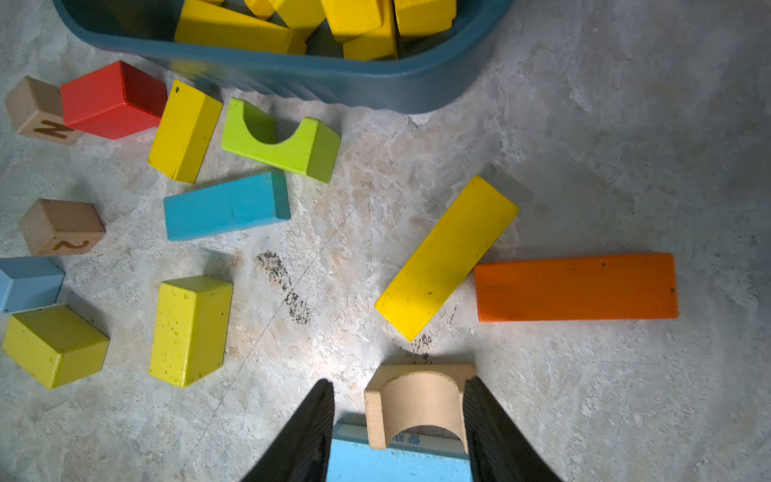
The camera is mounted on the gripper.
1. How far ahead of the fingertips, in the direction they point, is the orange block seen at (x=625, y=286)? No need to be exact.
5 cm
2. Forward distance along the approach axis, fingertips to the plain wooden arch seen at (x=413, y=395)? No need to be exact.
4 cm
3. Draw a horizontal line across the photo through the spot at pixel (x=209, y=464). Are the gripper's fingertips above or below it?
above
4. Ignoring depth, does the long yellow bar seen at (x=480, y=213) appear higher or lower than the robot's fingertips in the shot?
higher
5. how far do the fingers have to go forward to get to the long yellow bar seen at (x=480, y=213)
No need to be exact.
7 cm
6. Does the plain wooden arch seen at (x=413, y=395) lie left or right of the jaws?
right
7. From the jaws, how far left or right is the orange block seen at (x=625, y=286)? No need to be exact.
right by 11 cm
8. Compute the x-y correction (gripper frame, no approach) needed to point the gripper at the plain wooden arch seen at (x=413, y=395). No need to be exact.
right by 1 cm; down by 6 cm
